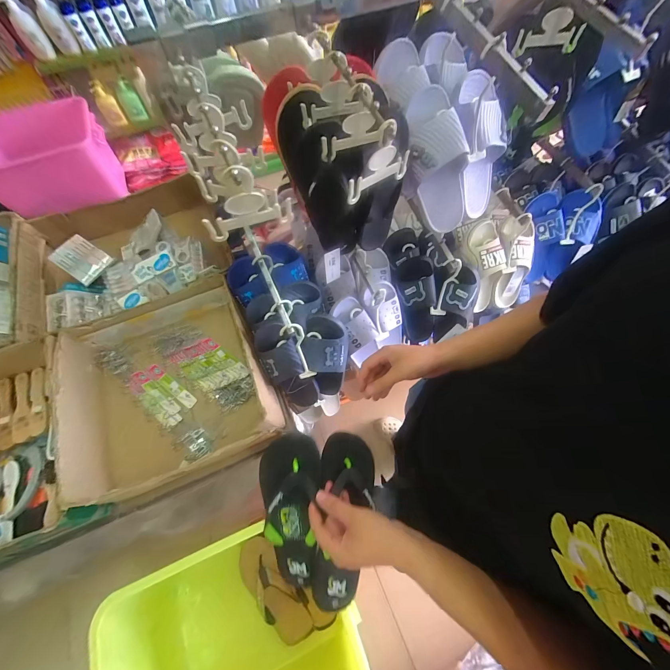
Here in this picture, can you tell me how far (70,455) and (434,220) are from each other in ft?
2.998

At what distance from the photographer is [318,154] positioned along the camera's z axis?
0.457 metres

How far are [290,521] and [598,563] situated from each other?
15.84 inches

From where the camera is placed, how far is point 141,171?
72.90 inches

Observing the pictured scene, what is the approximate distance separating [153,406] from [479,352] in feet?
2.542

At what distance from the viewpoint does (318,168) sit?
0.476 m

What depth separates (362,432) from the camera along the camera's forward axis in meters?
1.404

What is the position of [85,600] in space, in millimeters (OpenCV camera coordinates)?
(-900, 959, 1081)

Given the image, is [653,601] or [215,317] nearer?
[653,601]

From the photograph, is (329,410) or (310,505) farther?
(329,410)

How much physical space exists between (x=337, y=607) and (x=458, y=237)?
847mm

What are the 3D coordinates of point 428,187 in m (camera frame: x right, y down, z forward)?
(0.180, -0.284, 0.575)

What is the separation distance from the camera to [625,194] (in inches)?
34.59

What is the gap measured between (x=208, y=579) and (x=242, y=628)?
15.6 cm

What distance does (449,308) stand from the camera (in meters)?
0.792

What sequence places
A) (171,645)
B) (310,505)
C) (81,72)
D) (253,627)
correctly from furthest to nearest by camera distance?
(81,72), (253,627), (171,645), (310,505)

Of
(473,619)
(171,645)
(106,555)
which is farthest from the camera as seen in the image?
(106,555)

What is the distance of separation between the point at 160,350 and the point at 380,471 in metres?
1.046

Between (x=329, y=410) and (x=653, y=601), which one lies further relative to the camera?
(x=329, y=410)

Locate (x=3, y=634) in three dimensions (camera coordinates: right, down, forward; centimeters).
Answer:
(-110.4, 99.9, 99.9)

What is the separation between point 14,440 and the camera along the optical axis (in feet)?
2.378

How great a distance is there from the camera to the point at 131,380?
811 millimetres

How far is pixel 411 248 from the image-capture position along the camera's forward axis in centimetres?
82.2
